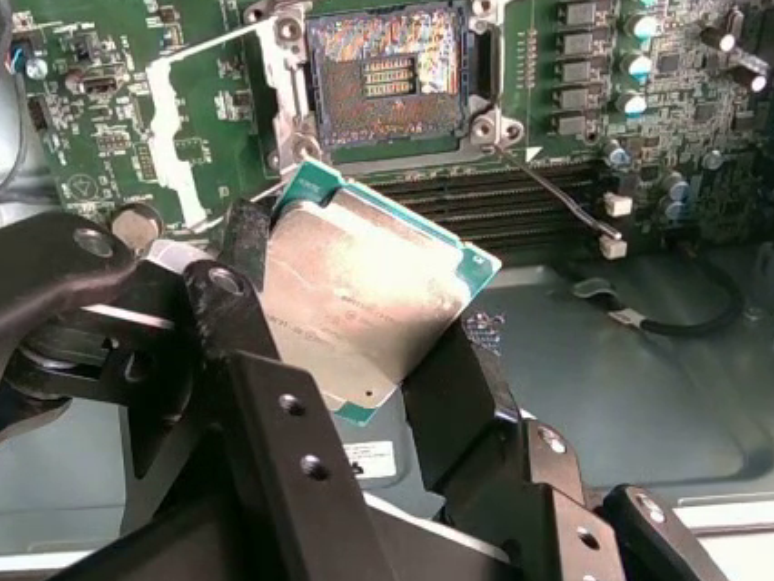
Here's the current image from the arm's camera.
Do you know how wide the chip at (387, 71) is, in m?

0.058m.

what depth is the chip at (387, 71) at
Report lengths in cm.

27.2cm.

